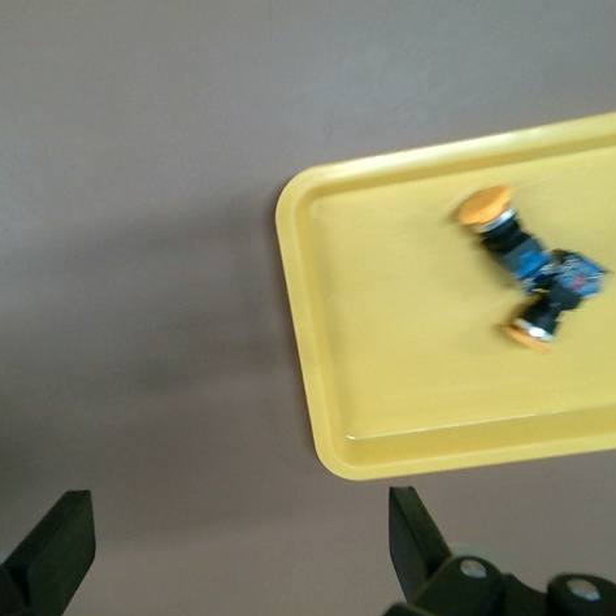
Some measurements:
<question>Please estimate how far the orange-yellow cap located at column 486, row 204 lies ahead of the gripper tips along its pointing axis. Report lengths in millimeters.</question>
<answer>~199 mm.</answer>
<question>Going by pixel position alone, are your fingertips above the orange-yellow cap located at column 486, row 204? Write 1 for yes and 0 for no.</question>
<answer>0.</answer>
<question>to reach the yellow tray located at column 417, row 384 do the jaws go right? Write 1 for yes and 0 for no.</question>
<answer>1</answer>
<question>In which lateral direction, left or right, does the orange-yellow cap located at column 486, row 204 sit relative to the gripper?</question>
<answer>Right.</answer>
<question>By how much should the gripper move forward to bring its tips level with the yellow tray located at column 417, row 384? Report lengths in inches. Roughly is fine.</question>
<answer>~10 in.</answer>
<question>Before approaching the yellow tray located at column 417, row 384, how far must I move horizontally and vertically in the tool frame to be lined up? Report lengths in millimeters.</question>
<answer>Right: 136 mm, down: 31 mm.</answer>
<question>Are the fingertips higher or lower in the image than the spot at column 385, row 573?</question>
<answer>Higher.</answer>
